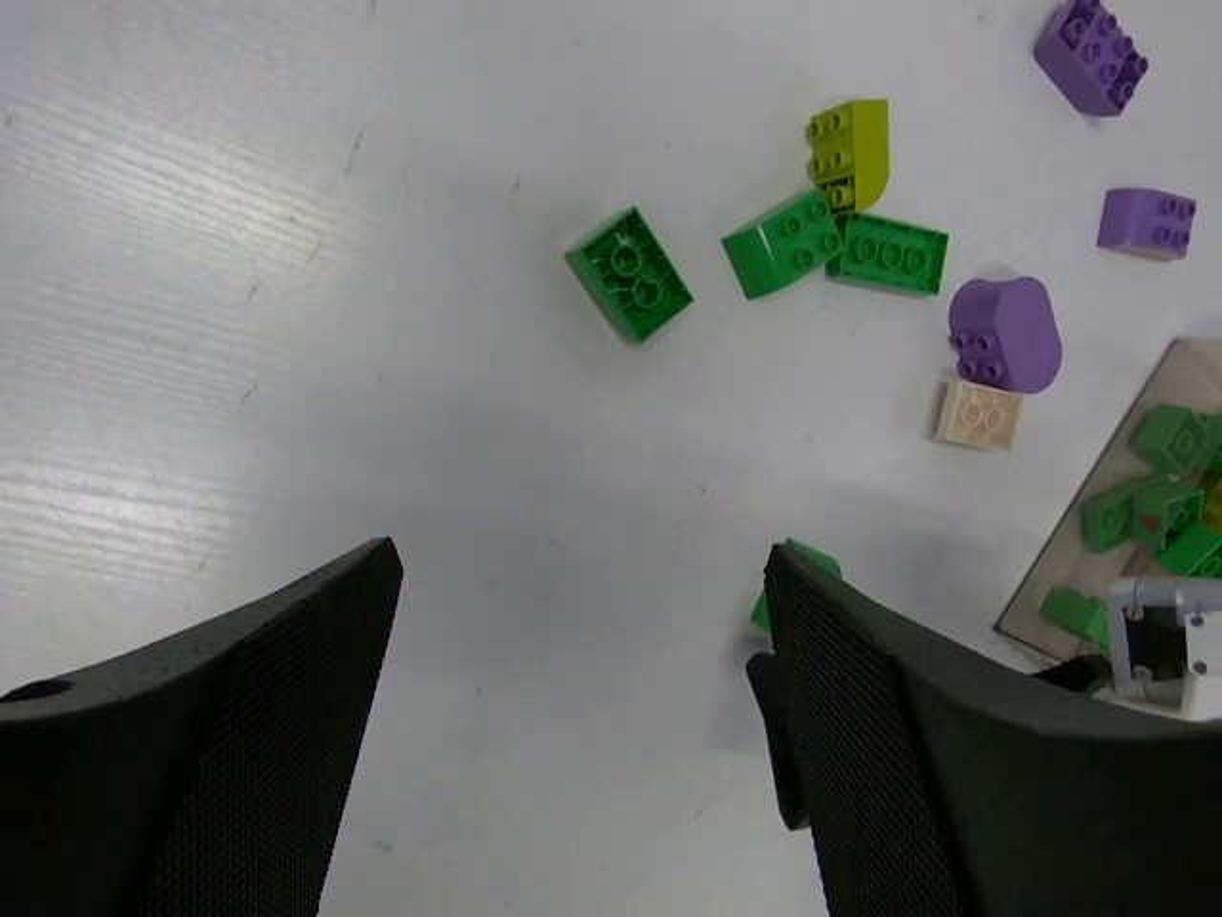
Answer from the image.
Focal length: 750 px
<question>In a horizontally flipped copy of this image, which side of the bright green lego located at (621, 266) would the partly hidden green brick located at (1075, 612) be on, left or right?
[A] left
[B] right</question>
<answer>[A] left</answer>
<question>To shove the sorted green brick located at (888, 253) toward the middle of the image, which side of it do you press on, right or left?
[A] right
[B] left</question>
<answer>[A] right</answer>
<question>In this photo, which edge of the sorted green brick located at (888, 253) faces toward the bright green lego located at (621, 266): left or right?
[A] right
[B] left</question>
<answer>[B] left</answer>
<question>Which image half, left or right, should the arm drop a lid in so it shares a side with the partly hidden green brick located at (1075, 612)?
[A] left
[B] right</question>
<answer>[B] right</answer>
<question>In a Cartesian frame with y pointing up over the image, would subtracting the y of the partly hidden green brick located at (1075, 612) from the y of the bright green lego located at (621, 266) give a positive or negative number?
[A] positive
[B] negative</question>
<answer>[A] positive</answer>
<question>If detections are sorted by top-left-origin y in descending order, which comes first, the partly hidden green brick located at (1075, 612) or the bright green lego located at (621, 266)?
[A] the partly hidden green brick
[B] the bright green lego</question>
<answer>[A] the partly hidden green brick</answer>
